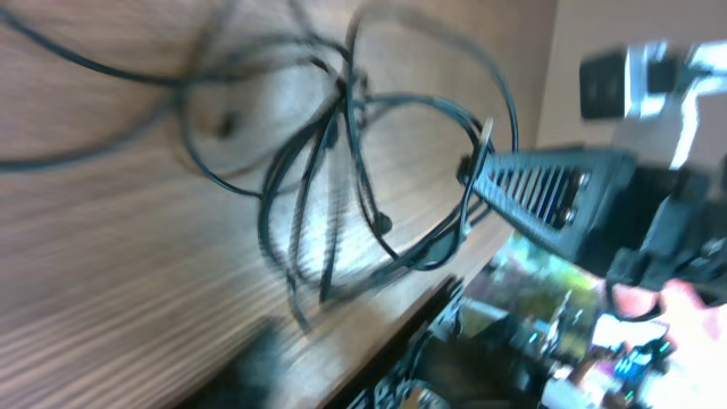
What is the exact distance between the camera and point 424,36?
36.3cm

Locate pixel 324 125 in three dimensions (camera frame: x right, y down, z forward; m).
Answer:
(-0.031, -0.061, 0.283)

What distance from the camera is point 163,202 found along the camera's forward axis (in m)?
0.20

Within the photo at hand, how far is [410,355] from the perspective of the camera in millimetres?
447

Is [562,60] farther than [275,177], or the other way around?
[562,60]

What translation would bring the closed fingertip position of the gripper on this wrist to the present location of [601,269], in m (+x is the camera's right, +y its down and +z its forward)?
(0.124, 0.000, 0.095)

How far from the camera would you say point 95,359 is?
19.0 cm

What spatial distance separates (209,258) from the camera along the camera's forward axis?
231 mm

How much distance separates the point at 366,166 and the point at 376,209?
51mm

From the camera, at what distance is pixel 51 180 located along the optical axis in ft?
0.52

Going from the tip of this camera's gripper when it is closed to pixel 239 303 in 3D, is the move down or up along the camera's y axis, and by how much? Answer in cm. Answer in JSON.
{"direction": "down", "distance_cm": 3.5}

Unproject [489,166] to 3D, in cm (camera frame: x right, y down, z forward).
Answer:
(7.0, -2.2, 20.7)

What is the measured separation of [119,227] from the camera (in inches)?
7.30

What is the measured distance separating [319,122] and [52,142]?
0.16m

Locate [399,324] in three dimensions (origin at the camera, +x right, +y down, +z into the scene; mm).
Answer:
(44, 150, 464)

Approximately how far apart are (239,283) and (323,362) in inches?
5.81

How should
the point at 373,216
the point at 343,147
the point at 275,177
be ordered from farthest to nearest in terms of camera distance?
the point at 373,216
the point at 343,147
the point at 275,177

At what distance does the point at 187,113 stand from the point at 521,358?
1.337 ft

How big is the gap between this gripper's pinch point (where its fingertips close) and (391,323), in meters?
0.37

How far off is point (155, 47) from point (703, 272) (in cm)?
31.8

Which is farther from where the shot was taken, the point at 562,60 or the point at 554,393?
the point at 562,60

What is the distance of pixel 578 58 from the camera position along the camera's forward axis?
0.69 metres

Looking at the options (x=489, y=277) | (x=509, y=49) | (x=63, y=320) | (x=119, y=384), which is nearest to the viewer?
(x=63, y=320)

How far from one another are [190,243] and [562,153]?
0.715ft

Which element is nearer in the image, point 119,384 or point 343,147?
point 119,384

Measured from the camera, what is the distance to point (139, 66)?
176mm

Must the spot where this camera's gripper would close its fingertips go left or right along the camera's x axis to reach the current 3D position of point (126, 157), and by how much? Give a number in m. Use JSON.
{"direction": "left", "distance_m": 0.116}
